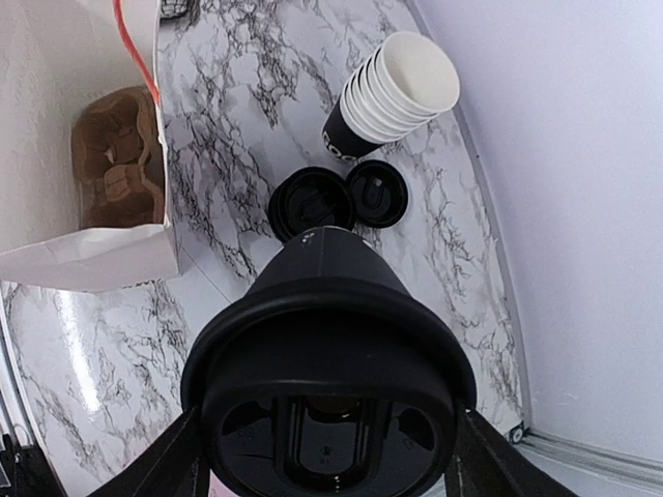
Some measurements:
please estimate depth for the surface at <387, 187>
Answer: 47.8 cm.
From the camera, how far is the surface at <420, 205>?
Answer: 50.1 cm.
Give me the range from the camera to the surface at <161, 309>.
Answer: 36.8 cm.
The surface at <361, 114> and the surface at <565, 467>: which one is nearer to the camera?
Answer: The surface at <361, 114>.
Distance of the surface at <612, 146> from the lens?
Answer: 34.3 cm.
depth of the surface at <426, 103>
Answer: 31.5 cm.
